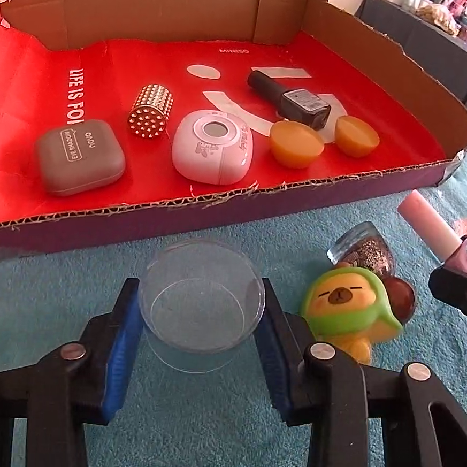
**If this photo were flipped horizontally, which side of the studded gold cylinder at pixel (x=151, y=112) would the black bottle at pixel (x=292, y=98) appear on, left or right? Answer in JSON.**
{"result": "left"}

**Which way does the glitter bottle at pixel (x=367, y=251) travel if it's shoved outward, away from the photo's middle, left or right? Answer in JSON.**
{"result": "right"}

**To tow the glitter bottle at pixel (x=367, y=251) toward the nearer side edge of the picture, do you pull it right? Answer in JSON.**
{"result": "yes"}

